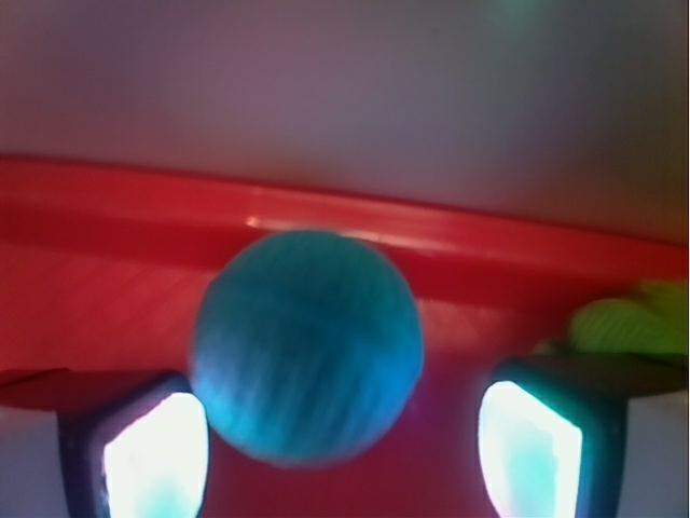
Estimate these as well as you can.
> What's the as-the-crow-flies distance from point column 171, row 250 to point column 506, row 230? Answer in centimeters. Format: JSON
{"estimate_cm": 8.2}
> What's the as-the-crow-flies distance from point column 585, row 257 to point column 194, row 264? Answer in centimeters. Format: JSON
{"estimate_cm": 9.6}
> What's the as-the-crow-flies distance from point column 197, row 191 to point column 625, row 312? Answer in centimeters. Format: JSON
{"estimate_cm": 9.7}
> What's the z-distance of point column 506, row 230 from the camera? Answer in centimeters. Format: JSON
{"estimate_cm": 8.4}
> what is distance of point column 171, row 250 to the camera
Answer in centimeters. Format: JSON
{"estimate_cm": 8.8}
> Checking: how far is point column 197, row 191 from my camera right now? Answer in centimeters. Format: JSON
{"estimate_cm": 8.3}
